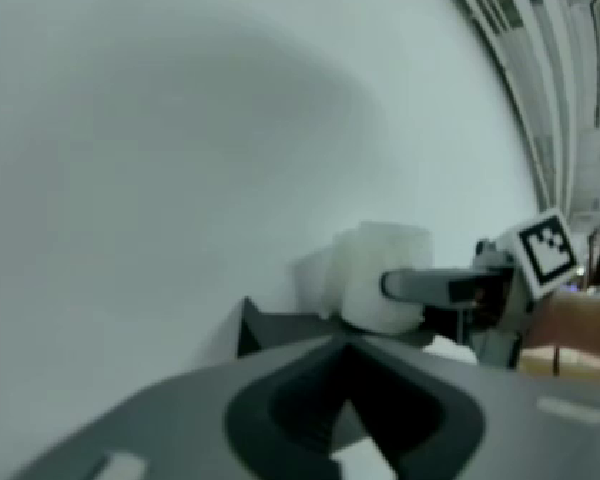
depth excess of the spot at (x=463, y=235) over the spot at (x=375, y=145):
15 centimeters.
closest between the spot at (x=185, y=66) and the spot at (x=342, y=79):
The spot at (x=185, y=66).
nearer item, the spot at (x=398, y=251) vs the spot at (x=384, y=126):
The spot at (x=398, y=251).
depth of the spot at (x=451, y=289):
16 centimeters.
